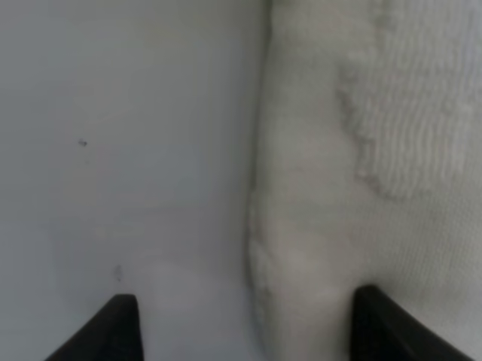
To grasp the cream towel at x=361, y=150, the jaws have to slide right.
